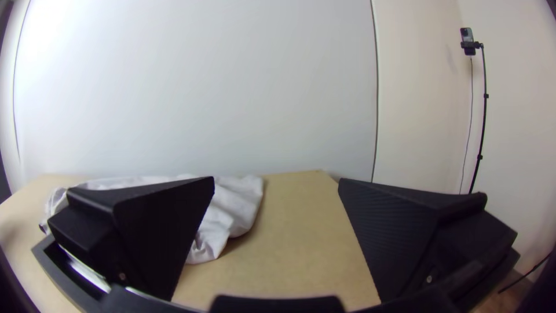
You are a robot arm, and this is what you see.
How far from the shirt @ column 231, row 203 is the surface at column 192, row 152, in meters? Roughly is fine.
About 0.25 meters.
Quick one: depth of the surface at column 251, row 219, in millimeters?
Approximately 346 millimeters.
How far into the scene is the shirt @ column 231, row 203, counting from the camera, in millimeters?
Approximately 386 millimeters.
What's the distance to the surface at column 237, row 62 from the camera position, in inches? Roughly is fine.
21 inches.
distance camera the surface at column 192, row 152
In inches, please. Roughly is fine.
I'd estimate 22 inches.
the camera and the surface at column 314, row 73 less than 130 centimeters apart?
Yes
